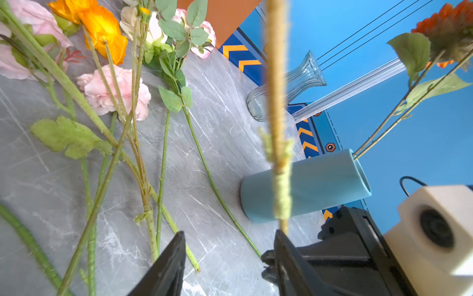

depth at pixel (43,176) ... 16.2 cm
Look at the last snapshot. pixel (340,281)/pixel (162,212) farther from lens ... Pixel (162,212)
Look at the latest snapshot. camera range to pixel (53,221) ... 15.6 cm
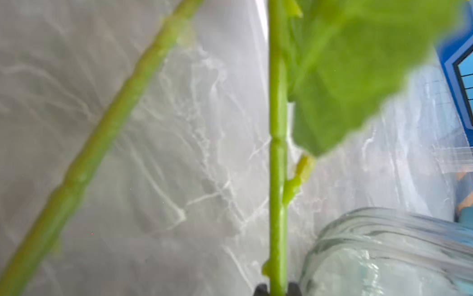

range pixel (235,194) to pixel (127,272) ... 4.4 cm
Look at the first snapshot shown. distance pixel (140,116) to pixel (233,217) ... 23.2 cm
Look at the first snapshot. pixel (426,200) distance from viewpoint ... 9.4 cm
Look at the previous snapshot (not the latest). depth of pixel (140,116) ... 24.4 cm
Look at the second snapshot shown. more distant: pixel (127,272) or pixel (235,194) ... Pixel (235,194)
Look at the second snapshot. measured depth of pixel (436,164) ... 36.5 cm
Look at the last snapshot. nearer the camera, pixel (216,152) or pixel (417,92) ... Pixel (216,152)
